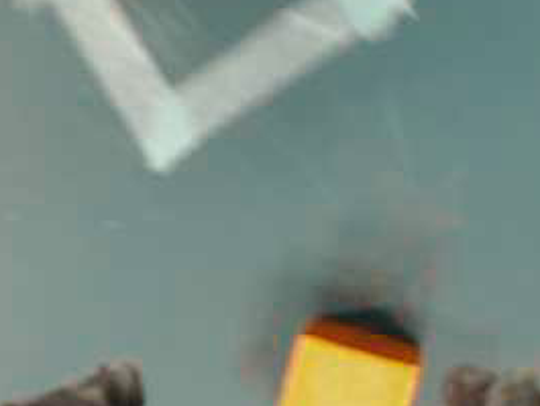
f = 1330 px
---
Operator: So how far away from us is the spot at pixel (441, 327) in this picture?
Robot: approx. 0.296m
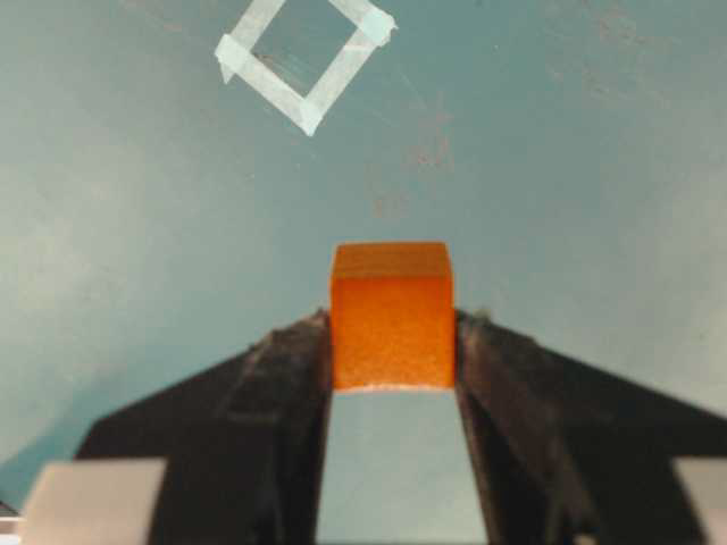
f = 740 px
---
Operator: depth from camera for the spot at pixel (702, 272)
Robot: approx. 0.369m
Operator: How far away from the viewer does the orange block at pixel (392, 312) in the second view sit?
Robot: approx. 0.135m
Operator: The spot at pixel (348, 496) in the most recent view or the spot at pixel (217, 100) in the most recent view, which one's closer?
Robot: the spot at pixel (217, 100) in the most recent view
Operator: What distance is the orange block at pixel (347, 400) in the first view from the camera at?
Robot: approx. 0.277m
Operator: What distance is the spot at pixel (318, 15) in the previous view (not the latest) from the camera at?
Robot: approx. 0.292m
